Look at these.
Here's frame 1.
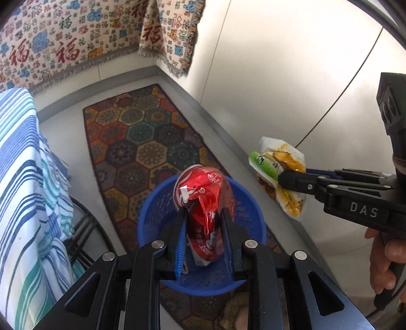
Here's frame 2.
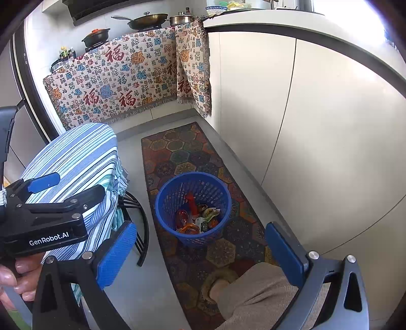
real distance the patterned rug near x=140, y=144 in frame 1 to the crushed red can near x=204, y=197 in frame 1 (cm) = 62
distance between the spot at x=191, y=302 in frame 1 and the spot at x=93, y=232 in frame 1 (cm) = 39
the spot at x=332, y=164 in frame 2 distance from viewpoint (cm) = 30
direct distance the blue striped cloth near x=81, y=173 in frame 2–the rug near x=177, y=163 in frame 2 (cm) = 63
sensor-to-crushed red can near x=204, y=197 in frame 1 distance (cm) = 12
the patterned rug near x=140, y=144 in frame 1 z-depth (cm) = 66
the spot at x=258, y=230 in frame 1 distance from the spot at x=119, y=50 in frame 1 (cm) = 87
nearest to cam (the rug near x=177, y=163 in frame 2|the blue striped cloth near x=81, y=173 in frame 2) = blue striped cloth
